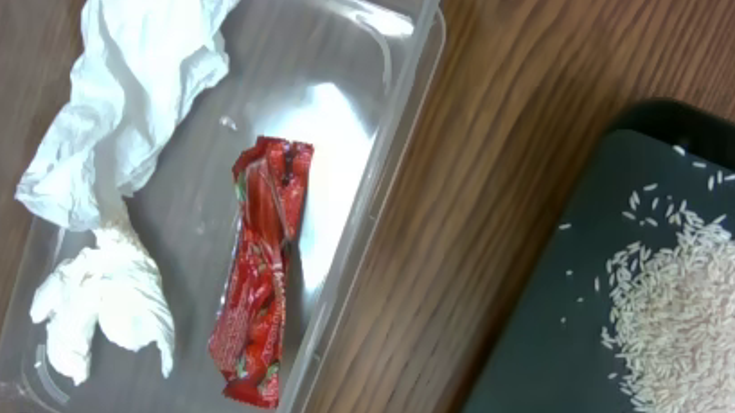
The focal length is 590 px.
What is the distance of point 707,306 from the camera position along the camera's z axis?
303mm

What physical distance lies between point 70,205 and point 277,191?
0.104 meters

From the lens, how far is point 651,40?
306 millimetres

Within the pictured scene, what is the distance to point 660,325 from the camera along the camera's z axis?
30.6cm

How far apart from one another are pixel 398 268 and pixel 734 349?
17.3cm

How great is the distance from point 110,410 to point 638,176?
1.075 ft

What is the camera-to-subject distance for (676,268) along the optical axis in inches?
11.96

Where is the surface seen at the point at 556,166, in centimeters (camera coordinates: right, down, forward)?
(9.8, -2.1, 31.4)

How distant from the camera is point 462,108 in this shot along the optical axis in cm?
31.7

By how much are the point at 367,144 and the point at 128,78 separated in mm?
128

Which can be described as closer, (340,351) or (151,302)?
(151,302)

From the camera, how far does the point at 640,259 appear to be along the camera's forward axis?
307 millimetres

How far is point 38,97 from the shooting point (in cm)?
29.1

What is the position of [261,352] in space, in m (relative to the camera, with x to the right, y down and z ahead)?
(-0.053, 0.072, 0.281)

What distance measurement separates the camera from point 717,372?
30.4cm

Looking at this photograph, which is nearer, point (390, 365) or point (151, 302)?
point (151, 302)

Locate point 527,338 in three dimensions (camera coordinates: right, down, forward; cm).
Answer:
(8.5, 7.1, 31.5)

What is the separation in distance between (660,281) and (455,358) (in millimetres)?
111

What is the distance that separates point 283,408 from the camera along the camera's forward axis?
1.059 feet

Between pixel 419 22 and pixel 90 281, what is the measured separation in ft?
0.719

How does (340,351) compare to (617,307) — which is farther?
(340,351)
